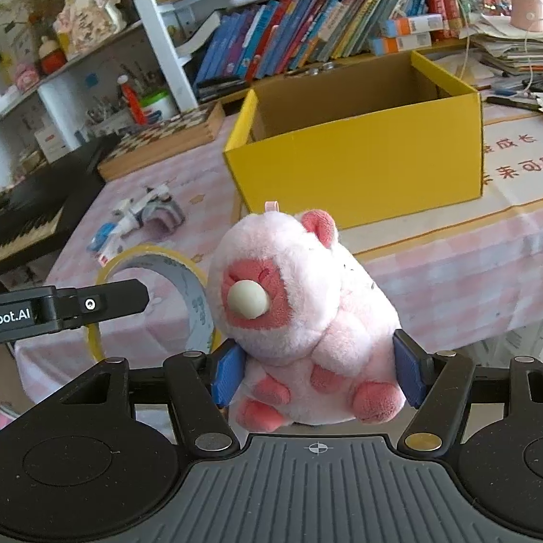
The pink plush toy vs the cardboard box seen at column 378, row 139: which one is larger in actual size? The cardboard box.
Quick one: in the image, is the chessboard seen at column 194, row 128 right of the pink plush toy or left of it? Left.
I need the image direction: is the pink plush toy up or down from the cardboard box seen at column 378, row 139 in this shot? Down.
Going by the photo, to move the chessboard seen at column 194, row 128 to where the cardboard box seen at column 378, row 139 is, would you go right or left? Right.
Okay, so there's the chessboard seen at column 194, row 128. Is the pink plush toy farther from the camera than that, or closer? Closer.
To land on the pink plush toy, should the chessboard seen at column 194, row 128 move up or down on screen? Down.
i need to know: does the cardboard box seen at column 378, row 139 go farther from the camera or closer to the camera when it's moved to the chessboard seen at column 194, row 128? Farther.
